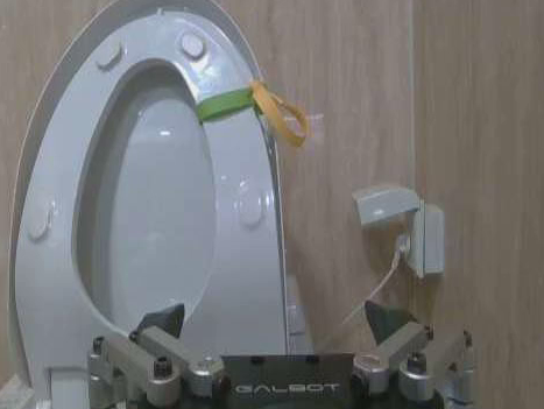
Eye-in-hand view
Operator: Is it the case that the spot at pixel x=309, y=339 is closer to the camera than the spot at pixel x=70, y=331? Yes or no?
Robot: No.
Operator: Which is farther away in this picture, the spot at pixel x=101, y=47 or the spot at pixel x=344, y=287? Tell me briefly.
Robot: The spot at pixel x=344, y=287, I'd say.
Operator: what depth is the spot at pixel x=465, y=322 at
Report lengths in millimetres. Tell me briefly.
Robot: 621 millimetres, roughly.
Operator: How far is the spot at pixel x=105, y=247 from where the picture was taken? Report lengths in millimetres. Tell me briefly.
Robot: I'd estimate 561 millimetres.
